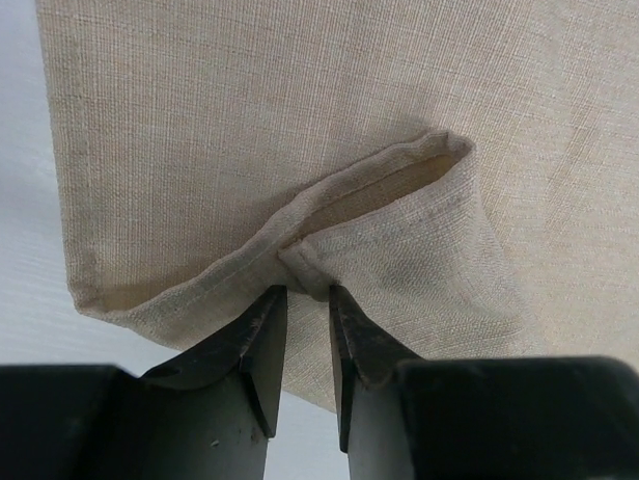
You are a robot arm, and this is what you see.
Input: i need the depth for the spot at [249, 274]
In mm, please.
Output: Its depth is about 140 millimeters.
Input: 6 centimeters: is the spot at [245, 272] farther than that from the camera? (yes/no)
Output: Yes
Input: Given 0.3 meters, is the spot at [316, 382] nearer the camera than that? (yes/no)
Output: Yes
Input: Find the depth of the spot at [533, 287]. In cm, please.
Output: About 16.6 centimeters.
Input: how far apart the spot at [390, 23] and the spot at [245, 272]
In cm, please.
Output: Roughly 8.9 centimeters in a straight line.
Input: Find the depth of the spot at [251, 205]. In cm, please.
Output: It's 13.2 centimeters away.
